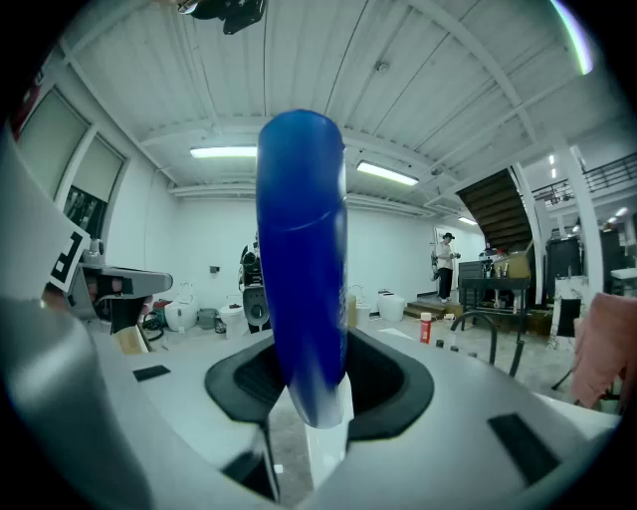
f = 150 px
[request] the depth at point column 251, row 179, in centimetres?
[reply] Its depth is about 260.0 centimetres.
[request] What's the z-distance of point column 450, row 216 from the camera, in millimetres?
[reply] 3888 millimetres, roughly.
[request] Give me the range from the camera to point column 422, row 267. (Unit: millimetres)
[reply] About 3741 millimetres from the camera.
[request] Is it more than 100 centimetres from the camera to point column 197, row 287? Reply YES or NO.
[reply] YES
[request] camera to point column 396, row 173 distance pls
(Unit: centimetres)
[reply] It's roughly 210.3 centimetres from the lens.
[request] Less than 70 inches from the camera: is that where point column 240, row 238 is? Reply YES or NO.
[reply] NO
